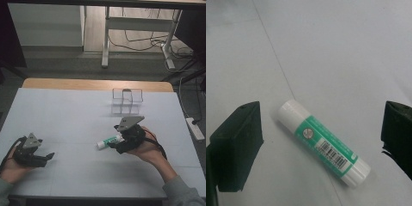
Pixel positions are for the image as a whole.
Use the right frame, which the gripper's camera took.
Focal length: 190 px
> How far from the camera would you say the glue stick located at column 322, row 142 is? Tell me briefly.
6.4 inches.
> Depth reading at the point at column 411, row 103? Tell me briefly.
It's roughly 9.0 inches from the lens.
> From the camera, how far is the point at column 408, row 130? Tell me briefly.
Its depth is about 3.1 inches.
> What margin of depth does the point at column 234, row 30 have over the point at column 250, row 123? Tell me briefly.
About 6.4 inches further away.
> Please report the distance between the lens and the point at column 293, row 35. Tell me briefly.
The camera is 10.1 inches from the point at column 293, row 35.
